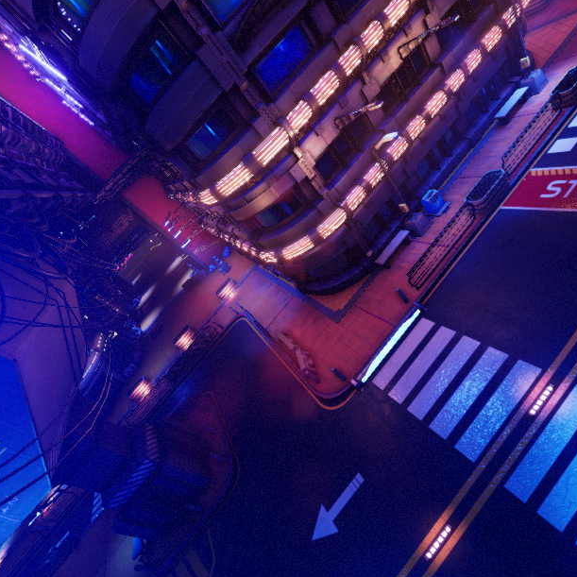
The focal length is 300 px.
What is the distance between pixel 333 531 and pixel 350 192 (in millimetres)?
14562

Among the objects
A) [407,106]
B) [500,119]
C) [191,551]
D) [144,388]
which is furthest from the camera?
[144,388]

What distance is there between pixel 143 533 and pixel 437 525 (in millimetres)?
14183

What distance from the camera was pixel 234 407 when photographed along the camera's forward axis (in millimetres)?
18813

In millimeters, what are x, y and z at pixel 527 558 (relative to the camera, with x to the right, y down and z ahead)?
(6090, 6880, 7528)

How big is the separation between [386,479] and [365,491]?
925 millimetres

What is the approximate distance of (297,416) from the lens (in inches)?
595

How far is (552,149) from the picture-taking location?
1499 centimetres

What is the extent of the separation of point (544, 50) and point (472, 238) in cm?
1680

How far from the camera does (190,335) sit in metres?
29.0

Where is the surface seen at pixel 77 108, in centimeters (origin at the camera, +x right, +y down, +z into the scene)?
(-1564, -1341, 2287)

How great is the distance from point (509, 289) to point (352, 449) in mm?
9103

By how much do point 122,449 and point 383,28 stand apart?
23.0m

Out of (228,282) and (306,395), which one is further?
(228,282)

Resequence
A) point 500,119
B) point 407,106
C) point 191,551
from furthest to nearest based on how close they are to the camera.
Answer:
point 500,119 → point 407,106 → point 191,551

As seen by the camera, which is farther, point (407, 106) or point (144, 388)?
point (144, 388)

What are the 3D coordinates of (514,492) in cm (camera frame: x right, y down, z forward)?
(641, 579, 842)

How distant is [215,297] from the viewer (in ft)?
103

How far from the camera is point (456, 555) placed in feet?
27.5

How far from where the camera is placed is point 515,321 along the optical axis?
36.7 ft

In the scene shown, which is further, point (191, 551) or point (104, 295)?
point (104, 295)

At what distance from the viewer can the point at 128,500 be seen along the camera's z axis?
14986 millimetres

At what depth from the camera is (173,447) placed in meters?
16.2
